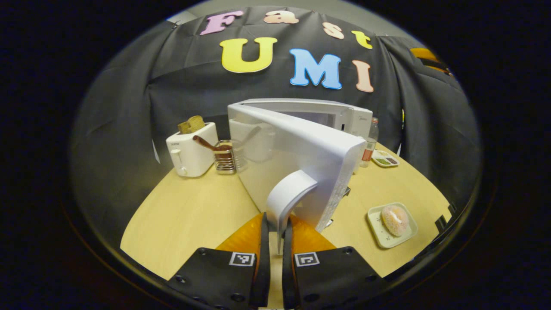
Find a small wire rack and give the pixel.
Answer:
(224, 157)

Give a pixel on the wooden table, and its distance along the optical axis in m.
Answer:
(193,215), 0.294 m

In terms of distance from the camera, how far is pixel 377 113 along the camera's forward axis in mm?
837

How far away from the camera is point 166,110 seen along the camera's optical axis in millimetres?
599

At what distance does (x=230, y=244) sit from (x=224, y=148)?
422 millimetres

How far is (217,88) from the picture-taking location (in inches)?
25.79

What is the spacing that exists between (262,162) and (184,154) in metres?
0.35

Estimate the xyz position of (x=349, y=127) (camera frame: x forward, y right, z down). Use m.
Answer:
(0.385, 0.236, -0.112)

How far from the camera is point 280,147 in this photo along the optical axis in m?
0.14

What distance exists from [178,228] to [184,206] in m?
0.09

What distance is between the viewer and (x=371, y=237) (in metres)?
0.22

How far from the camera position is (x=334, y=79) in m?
0.73

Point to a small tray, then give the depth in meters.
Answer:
[379, 228], 0.233 meters

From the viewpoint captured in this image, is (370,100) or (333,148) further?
(370,100)

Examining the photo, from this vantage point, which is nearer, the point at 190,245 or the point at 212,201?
the point at 190,245

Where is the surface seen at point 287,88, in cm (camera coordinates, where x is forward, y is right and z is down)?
(74.2, 7.2, -48.8)

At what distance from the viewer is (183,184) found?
16.16 inches

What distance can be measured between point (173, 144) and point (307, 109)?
0.45 m

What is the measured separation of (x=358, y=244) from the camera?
0.682 ft

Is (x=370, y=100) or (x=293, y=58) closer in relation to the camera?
(x=293, y=58)
